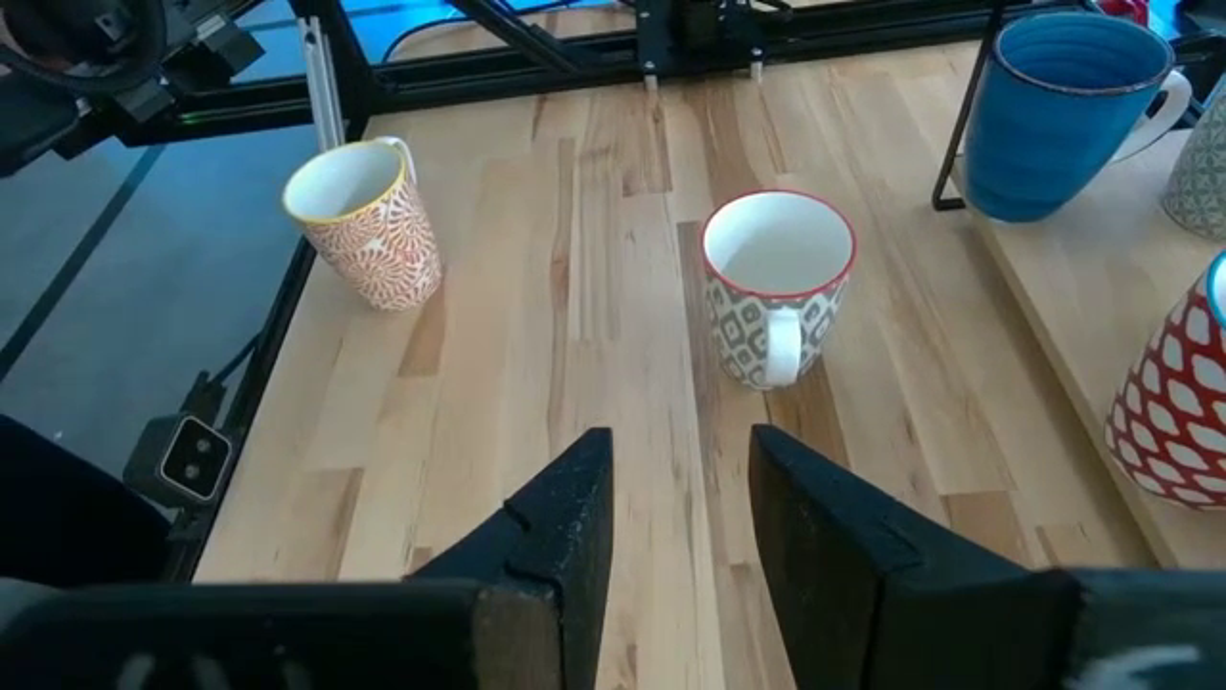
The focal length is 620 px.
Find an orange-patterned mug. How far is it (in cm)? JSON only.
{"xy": [366, 221], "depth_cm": 41.1}
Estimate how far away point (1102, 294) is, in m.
0.37
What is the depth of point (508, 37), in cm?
60.5
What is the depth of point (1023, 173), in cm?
36.9
